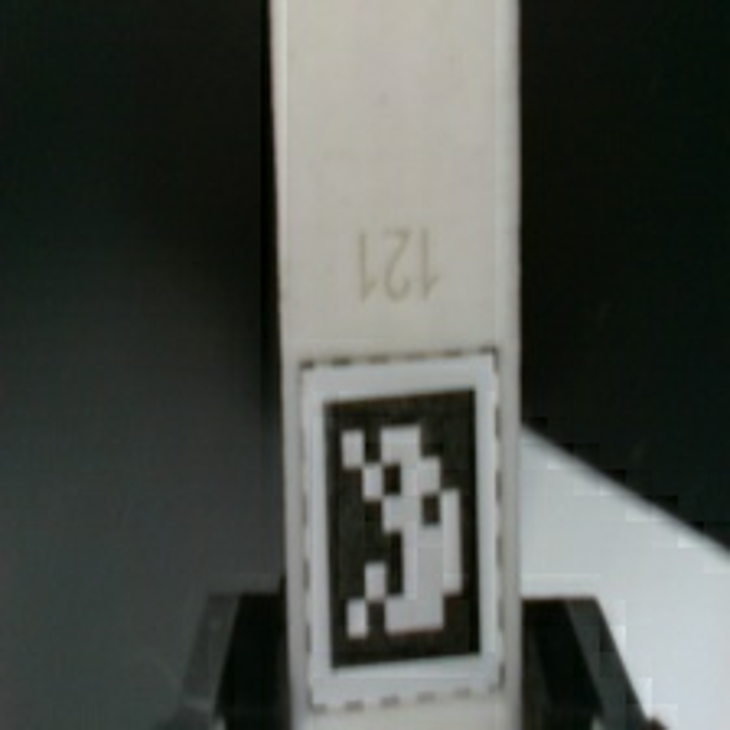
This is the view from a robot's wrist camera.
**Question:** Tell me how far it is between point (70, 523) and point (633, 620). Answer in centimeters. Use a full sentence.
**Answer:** The estimated distance from point (633, 620) to point (70, 523) is 12.4 cm.

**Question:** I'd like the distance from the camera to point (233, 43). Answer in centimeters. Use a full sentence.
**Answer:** Relative to the camera, point (233, 43) sits at a depth of 9.3 cm.

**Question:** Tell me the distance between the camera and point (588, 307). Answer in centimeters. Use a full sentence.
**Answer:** The depth at point (588, 307) is 10.7 cm.

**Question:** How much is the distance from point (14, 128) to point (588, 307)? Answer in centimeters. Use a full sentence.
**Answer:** A string stretched from point (14, 128) to point (588, 307) would measure 11.1 cm.

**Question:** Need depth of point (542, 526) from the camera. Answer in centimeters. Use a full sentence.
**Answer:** In camera coordinates, point (542, 526) has a depth of 11.4 cm.

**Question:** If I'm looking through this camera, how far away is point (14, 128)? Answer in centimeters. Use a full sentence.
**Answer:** Seen from the camera, point (14, 128) lies at a depth of 9.3 cm.

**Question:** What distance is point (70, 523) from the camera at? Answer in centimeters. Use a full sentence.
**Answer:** Along the camera's viewing axis, point (70, 523) is 10.5 cm out.

